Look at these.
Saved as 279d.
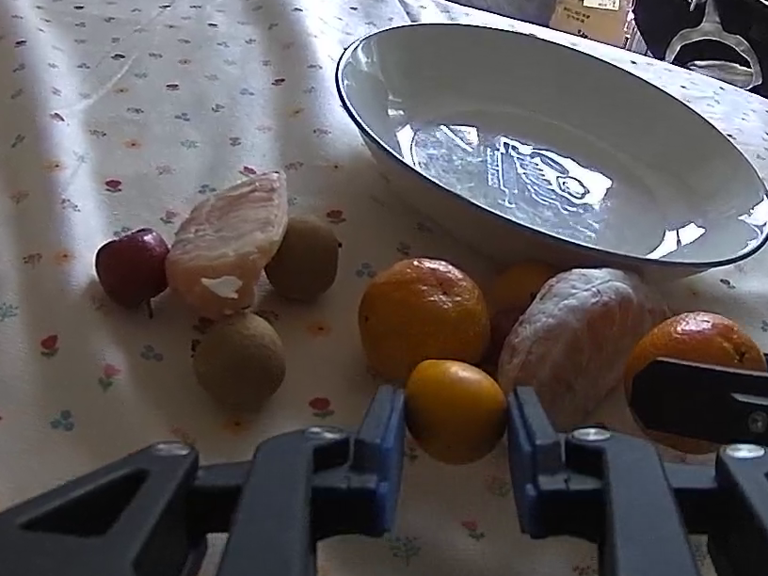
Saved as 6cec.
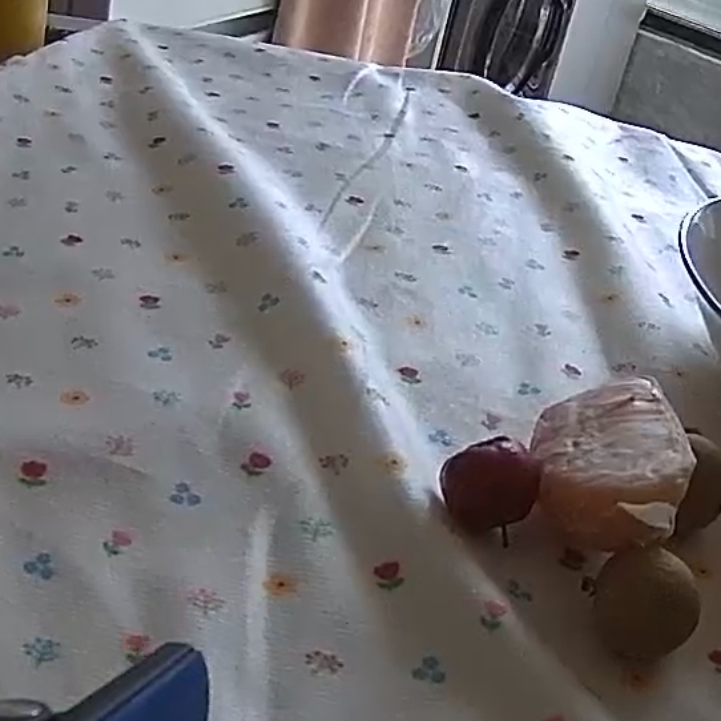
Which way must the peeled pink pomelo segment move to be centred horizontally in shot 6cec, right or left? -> Left.
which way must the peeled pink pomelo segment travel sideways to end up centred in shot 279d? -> Right.
